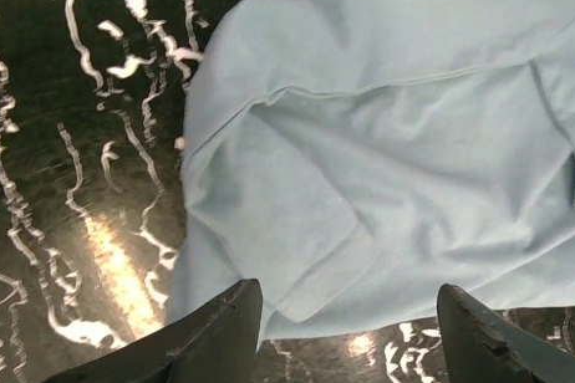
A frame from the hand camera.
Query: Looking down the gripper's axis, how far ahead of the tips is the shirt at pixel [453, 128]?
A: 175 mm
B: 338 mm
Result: A: 175 mm
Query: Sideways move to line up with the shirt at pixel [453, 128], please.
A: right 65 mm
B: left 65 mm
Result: A: right 65 mm
